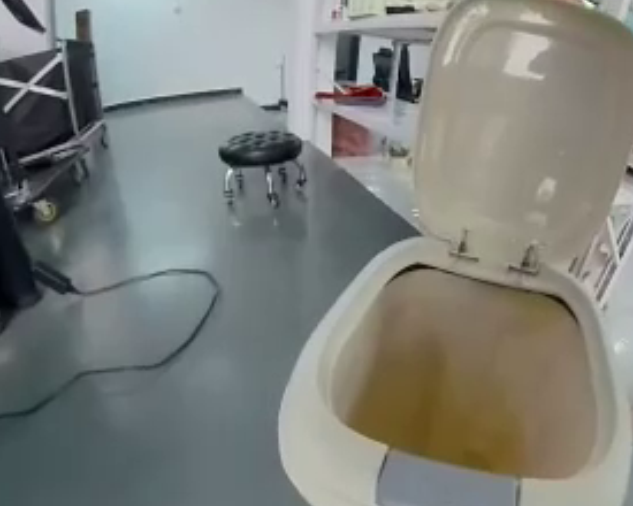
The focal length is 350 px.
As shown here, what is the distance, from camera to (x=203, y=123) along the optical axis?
318.1cm

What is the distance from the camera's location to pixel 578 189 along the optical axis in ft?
0.84

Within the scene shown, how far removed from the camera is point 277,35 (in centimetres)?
481.1

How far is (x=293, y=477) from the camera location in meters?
0.16

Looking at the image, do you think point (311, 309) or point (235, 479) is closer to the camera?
point (235, 479)

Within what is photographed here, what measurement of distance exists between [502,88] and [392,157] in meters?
2.11

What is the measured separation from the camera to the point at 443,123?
0.963 ft

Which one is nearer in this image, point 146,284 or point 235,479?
point 235,479

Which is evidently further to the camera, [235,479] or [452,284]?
[235,479]

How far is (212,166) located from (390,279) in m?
1.86

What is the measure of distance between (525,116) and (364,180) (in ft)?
5.93

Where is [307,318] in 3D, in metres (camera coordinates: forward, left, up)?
(0.856, 0.025, -0.154)

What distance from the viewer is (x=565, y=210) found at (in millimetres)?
265

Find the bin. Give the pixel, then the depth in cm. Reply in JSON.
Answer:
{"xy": [325, 422], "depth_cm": 16.5}

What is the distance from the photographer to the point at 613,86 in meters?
0.21

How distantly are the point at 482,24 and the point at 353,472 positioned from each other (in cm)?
33.3

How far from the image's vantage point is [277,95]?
17.037 ft

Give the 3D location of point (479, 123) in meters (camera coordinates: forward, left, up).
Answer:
(0.280, -0.131, 0.119)
